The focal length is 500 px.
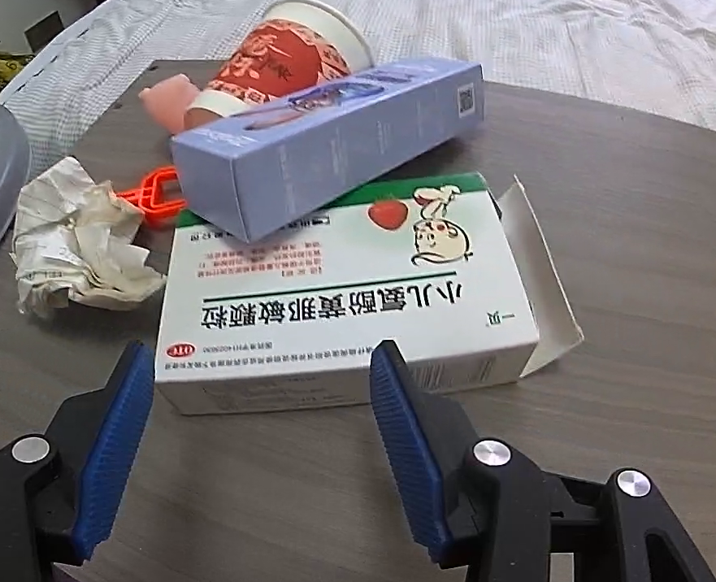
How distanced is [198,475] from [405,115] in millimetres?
160

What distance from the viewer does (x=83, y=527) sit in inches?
2.45

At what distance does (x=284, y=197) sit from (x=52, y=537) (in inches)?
5.21

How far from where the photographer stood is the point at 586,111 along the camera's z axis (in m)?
0.264

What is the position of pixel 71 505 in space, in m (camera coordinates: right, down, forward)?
(-0.043, 0.035, 0.064)

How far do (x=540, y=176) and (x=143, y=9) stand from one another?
2.204 feet

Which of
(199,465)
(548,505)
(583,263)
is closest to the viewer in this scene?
(548,505)

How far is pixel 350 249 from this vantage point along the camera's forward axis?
17.7cm

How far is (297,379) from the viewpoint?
0.504 ft

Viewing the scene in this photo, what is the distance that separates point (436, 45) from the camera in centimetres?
48.6

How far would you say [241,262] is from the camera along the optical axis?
17.5 cm

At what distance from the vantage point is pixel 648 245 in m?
0.207

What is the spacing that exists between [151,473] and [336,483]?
2.59 inches

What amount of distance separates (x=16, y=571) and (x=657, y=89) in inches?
23.37

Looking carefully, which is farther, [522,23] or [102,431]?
[522,23]

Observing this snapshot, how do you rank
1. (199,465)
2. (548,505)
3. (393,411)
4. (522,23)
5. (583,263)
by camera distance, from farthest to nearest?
(522,23)
(583,263)
(199,465)
(393,411)
(548,505)

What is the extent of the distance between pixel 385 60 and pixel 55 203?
381 millimetres

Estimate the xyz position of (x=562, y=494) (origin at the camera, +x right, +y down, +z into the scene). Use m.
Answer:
(0.038, 0.037, 0.080)

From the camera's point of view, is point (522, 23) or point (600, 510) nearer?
point (600, 510)

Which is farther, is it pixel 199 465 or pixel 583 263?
pixel 583 263

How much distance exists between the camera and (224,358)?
0.154 meters

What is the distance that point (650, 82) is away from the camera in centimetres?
44.4

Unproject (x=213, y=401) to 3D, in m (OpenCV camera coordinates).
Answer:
(-0.048, 0.039, 0.164)
